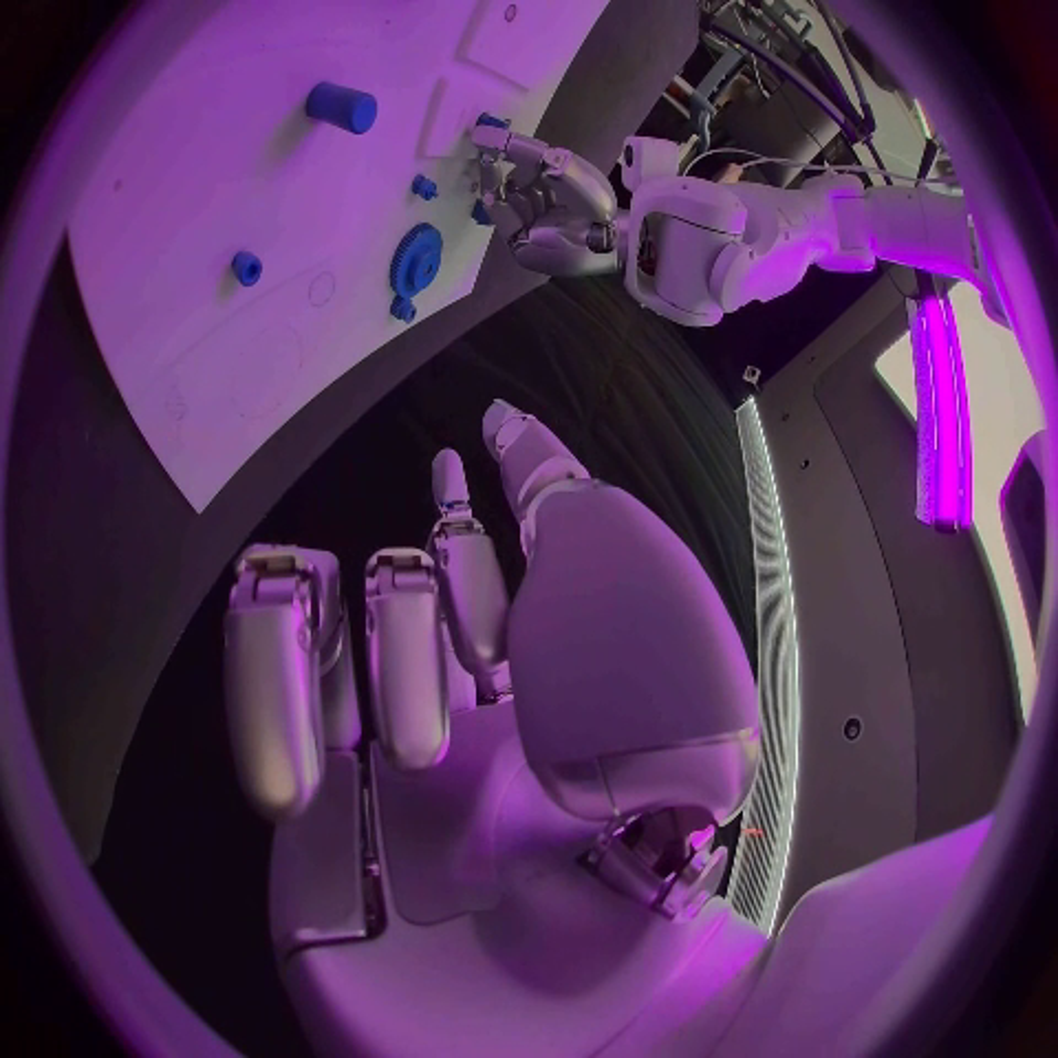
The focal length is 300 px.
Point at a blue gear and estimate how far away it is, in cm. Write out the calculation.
Location: (417, 258)
Edge pixels: (399, 295), (434, 226)
Size in the image = √((434 − 399)² + (295 − 226)²) = 77 px
Physical size ≈ 6.0 cm
Distance from the camera = focal length × physical size / size in the image = 300 × 6.0 / 77 = 23.4 cm
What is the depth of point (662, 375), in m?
1.47
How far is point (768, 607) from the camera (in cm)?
125.1
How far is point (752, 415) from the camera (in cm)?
205.5
